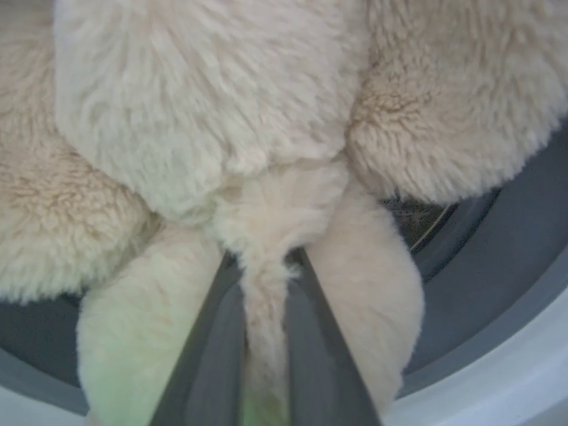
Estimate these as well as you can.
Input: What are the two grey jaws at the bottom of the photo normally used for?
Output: They are used for gripping and picking up objects.
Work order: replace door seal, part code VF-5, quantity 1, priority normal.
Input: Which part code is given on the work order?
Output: The part code on the work order is VF-5.
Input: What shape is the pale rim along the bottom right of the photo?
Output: A curved arc
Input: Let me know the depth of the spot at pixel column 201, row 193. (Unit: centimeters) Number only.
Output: 8.5
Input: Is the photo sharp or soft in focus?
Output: The photo looks rather soft and slightly blurry.
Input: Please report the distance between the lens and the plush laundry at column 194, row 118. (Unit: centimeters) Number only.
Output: 7.7
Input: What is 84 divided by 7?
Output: 12
